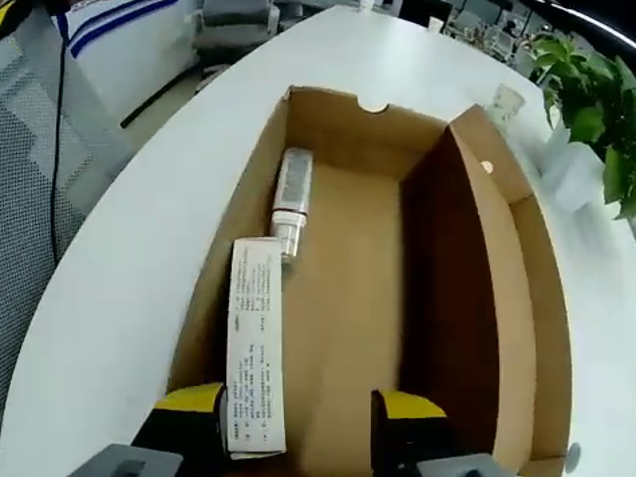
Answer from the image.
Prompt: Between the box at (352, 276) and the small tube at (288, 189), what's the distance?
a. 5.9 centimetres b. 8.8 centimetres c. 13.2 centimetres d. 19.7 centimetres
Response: b

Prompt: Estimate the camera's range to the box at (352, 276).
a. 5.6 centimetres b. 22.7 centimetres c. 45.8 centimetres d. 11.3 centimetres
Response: b

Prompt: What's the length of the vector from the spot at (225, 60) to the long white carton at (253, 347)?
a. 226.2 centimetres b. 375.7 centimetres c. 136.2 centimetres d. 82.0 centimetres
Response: a

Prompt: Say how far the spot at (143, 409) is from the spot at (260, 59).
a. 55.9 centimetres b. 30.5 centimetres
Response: a

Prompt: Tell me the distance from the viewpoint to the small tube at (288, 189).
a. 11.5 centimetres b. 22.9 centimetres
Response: b

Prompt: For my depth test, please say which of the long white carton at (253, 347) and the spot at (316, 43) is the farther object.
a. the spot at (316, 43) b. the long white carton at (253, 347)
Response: a

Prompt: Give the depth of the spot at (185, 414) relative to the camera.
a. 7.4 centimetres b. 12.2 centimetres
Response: a

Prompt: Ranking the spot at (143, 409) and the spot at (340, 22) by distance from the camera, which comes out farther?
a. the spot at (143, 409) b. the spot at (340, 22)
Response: b

